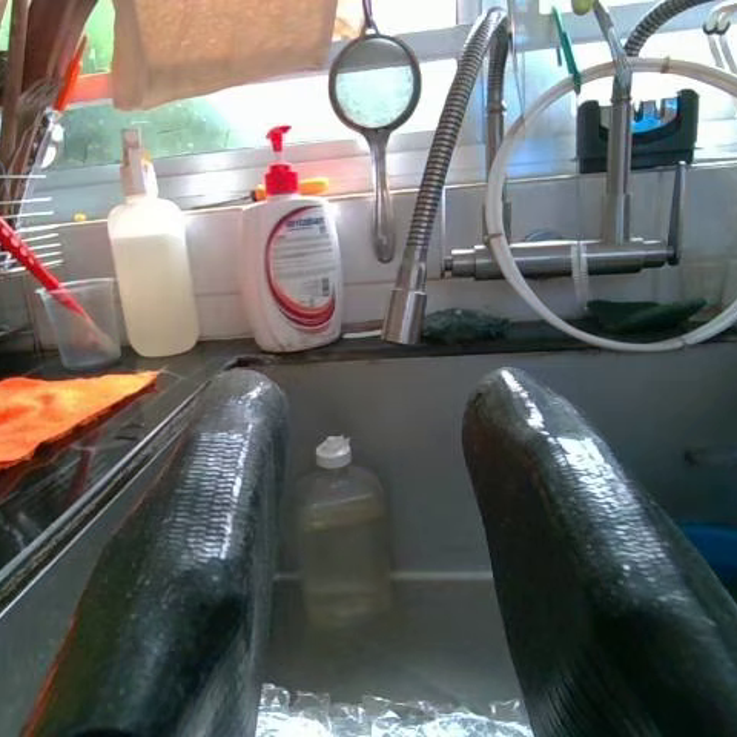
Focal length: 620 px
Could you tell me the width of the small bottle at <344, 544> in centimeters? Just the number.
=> 7.4
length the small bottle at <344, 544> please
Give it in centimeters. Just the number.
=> 16.4
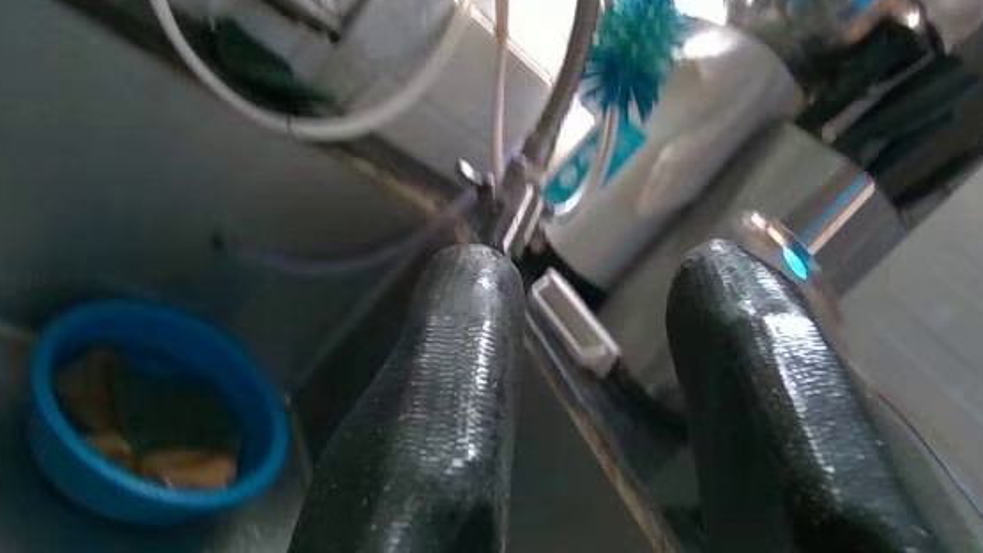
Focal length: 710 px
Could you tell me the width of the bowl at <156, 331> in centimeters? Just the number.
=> 15.6
